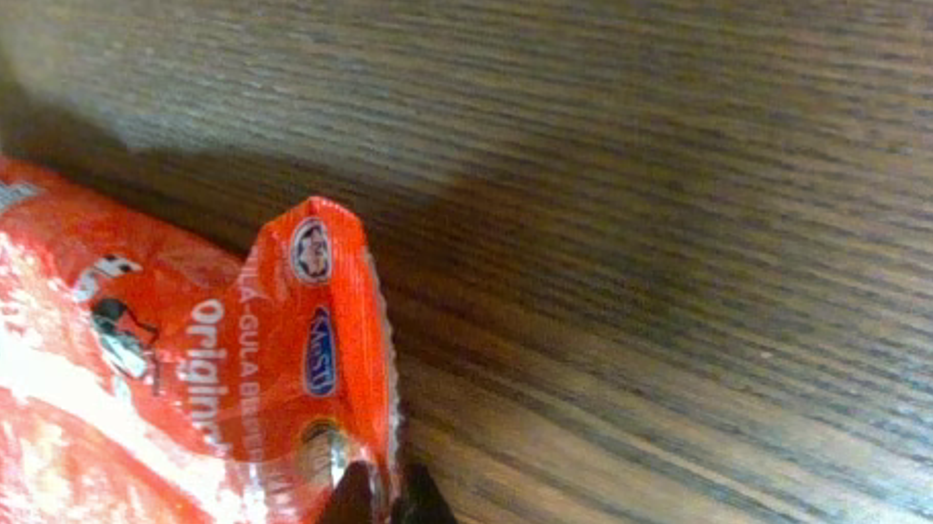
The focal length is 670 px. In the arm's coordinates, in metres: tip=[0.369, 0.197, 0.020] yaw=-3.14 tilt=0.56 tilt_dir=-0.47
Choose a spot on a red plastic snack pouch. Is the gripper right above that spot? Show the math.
Red plastic snack pouch: pixel (158, 375)
Going straight down, the gripper lands at: (461, 419)
Gap right in the picture ≈ -0.038 m
Gap up in the picture ≈ 0.013 m
Picture right, in the arm's axes = (cos(yaw), sin(yaw)) = (cos(-3.14), sin(-3.14)) = (-1.000, -0.002)
Picture up, in the arm's axes = (-sin(yaw), cos(yaw)) = (0.002, -1.000)
Move = gap right * picture right + gap up * picture up = -0.038 * (-1.000, -0.002) + 0.013 * (0.002, -1.000) = (0.038, -0.013) m
Goal = tip + move = (0.369, 0.197) + (0.038, -0.013) = (0.407, 0.184) m
Length of the move = sqrt(0.038^2 + (-0.013)^2) = 0.040 m
Lined up (within 0.02 m)? 0.040 >= 0.02, so no
